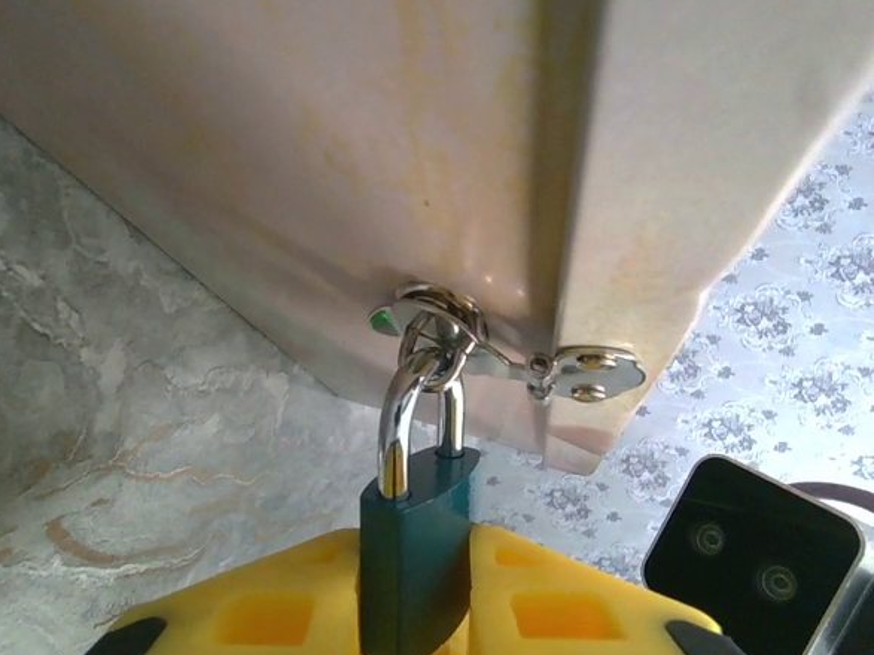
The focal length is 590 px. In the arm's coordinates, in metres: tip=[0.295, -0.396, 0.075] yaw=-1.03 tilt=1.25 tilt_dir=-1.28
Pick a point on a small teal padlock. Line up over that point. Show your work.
Small teal padlock: pixel (420, 505)
Going straight down, the gripper lands at: (120, 467)
Gap right in the picture ≈ -0.004 m
Gap up in the picture ≈ 0.021 m, ignoring height (the point only appears below the landing spot because of the viewpoint)
Picture right, in the arm's axes = (cos(yaw), sin(yaw)) = (cos(-1.03), sin(-1.03)) = (0.515, -0.857)
Picture up, in the arm's axes = (-sin(yaw), cos(yaw)) = (0.857, 0.515)
Move = gap right · picture right + gap up · picture up = -0.004 · (0.515, -0.857) + 0.021 · (0.857, 0.515) = (0.016, 0.014) m
Goal = tip + move = (0.295, -0.396) + (0.016, 0.014) = (0.311, -0.382) m
Length of the move = √(0.016² + 0.014²) = 0.021 m
Lined up already (within 0.02 m)? 0.021 ≥ 0.02, so no
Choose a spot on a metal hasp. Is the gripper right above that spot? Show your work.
Metal hasp: pixel (517, 363)
Going straight down, the gripper lands at: (120, 467)
Gap right in the picture ≈ 0.021 m
Gap up in the picture ≈ 0.027 m
Picture right, in the arm's axes = (cos(yaw), sin(yaw)) = (cos(-1.03), sin(-1.03)) = (0.515, -0.857)
Picture up, in the arm's axes = (-sin(yaw), cos(yaw)) = (0.857, 0.515)
Move = gap right · picture right + gap up · picture up = 0.021 · (0.515, -0.857) + 0.027 · (0.857, 0.515) = (0.034, -0.004) m
Goal = tip + move = (0.295, -0.396) + (0.034, -0.004) = (0.329, -0.400) m
Length of the move = √(0.034² + (-0.004)²) = 0.034 m
Lined up (within 0.02 m)? 0.034 ≥ 0.02, so no
